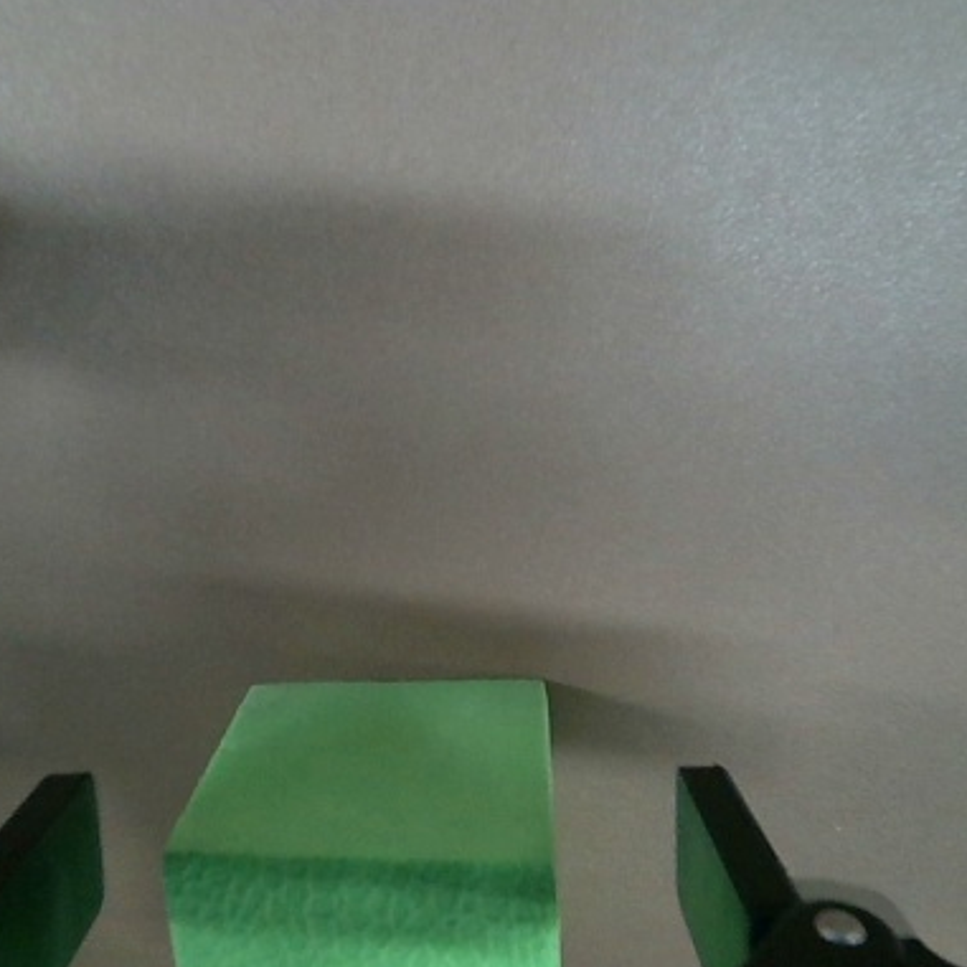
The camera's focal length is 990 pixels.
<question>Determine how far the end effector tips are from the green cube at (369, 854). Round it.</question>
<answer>about 3 centimeters</answer>
